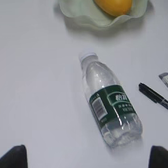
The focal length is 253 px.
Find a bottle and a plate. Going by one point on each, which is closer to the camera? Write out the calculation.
Bottle: pixel (112, 106), depth ≈ 34.9 cm
Plate: pixel (81, 8), depth ≈ 53.6 cm
Comparison: 34.9 < 53.6
Answer: bottle
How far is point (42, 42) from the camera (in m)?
0.49
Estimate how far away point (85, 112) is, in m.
0.41
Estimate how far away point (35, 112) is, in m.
0.41
